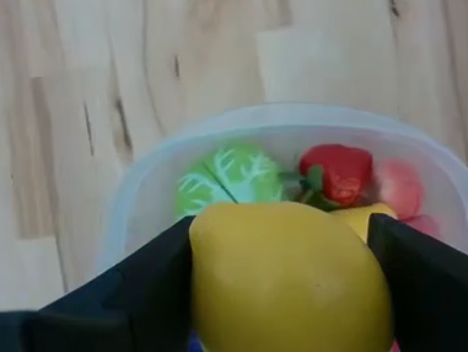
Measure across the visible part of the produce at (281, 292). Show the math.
Actual size ~ 4.1 cm
Edge pixels: (192, 294), (387, 290)
Size in the image = sqrt((387 - 192)**2 + (294 - 290)**2) = 195 px
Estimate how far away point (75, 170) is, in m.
0.226
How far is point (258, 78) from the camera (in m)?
0.213
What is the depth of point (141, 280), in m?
0.069
